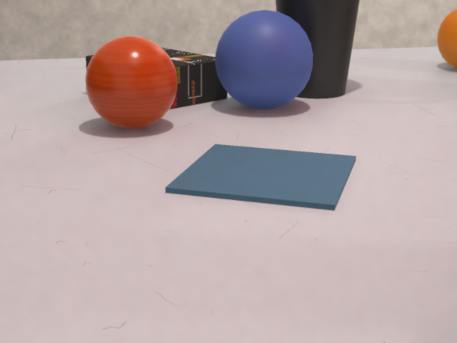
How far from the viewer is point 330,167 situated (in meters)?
0.375

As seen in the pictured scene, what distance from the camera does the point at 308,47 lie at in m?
0.491

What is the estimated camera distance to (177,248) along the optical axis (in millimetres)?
283

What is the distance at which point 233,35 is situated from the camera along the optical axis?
0.484 metres

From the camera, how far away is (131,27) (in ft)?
10.194

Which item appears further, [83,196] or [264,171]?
[264,171]

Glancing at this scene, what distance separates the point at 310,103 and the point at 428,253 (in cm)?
26.4

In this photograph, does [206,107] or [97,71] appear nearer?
[97,71]

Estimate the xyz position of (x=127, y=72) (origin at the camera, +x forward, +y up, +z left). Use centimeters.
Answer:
(42.5, 5.8, 5.9)

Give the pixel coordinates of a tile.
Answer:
(266, 176)

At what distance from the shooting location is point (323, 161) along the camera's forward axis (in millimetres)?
386

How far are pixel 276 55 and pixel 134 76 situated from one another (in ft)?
0.330

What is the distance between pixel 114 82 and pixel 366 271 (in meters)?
0.218

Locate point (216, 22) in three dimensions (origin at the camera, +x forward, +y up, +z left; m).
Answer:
(3.136, 0.639, 0.054)

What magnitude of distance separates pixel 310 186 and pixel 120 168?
0.332ft

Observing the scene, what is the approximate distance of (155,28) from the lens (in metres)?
3.119

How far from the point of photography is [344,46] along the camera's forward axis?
0.540 metres

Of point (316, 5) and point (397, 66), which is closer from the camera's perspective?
point (316, 5)
